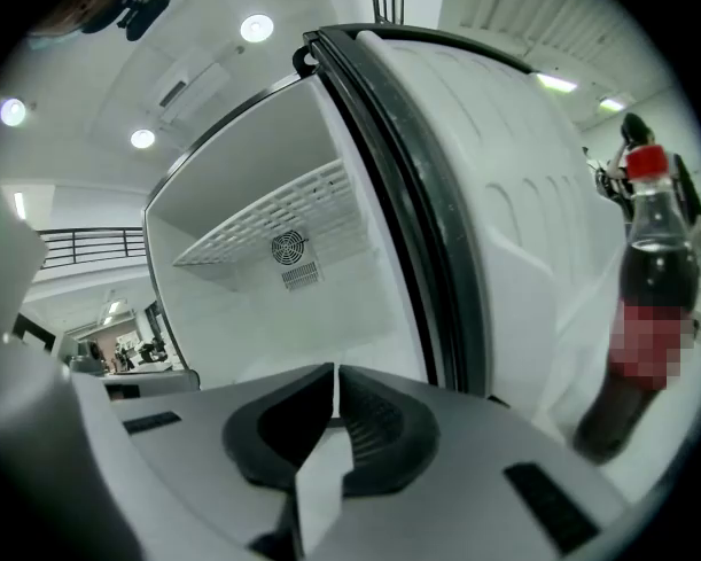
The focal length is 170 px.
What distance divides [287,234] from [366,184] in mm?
267

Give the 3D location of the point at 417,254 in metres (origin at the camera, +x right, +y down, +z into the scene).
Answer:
(0.045, -0.018, 0.114)

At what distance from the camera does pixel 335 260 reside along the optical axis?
374 millimetres

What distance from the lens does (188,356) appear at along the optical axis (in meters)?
0.224

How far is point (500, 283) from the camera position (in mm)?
98

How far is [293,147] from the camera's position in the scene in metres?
0.230

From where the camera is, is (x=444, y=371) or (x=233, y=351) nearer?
(x=444, y=371)

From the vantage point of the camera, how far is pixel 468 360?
0.111 m

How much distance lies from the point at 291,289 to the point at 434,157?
14.66 inches

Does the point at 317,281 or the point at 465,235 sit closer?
the point at 465,235

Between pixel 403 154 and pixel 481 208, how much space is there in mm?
62

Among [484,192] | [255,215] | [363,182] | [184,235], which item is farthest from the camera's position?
[184,235]

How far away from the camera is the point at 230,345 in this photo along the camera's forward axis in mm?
322

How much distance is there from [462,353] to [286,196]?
265mm

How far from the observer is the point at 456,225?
0.099 m

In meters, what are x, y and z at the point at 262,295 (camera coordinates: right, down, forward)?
(-0.224, 0.038, 0.409)

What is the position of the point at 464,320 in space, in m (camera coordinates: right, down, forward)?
(0.078, 0.027, 0.106)

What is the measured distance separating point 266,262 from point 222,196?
0.180 metres

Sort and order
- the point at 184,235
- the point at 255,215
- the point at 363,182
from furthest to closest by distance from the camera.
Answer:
the point at 184,235 > the point at 255,215 > the point at 363,182

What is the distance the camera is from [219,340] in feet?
0.991

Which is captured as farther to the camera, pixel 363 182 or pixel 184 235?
pixel 184 235

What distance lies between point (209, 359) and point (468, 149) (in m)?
0.466

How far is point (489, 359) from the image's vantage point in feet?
0.364
